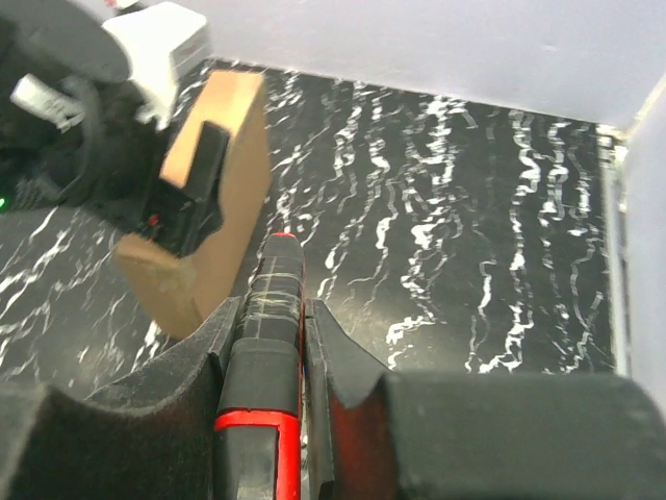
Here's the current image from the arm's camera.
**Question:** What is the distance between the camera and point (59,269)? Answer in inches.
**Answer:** 22.3 inches

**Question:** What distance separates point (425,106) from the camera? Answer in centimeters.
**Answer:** 76.0 centimeters

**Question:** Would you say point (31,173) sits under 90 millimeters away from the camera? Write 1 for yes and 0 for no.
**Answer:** 0

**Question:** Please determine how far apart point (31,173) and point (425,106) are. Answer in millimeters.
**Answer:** 649 millimeters

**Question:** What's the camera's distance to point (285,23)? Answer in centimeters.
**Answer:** 74.0 centimeters

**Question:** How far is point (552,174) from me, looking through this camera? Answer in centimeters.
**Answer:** 68.8 centimeters

